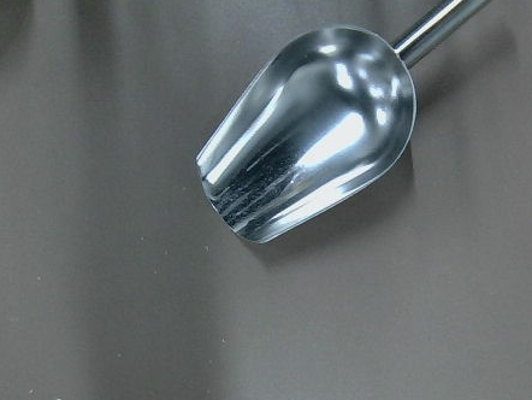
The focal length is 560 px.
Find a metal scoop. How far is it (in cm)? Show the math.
Position in the image: (311, 133)
Endpoints: (294, 39), (402, 153)
Apparent size = √((402 − 294)² + (153 − 39)²) = 157 px
True size ≈ 9.4 cm
Distance = focal length × true size ÷ apparent size = 560 × 9.4 ÷ 157 = 33.5 cm
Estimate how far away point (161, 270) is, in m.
0.37
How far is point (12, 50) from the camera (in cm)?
37.3
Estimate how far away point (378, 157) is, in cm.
33.5
